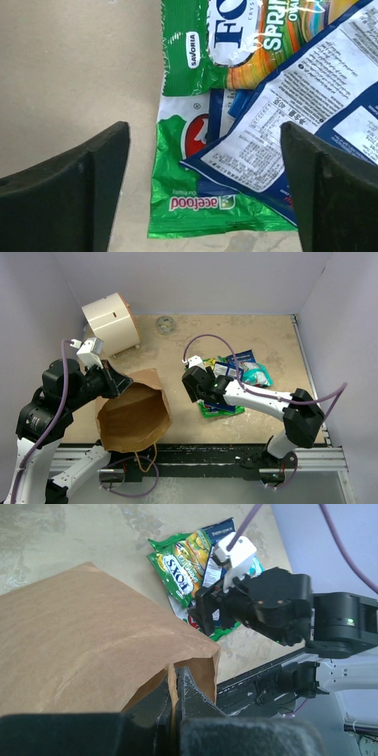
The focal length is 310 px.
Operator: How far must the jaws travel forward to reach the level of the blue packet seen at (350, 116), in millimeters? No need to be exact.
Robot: 37 millimeters
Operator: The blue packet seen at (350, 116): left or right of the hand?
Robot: right
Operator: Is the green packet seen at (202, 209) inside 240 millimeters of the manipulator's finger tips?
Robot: yes
